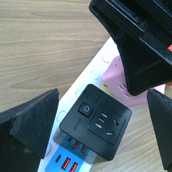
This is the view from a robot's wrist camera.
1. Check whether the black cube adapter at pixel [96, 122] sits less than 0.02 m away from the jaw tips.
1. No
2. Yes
1
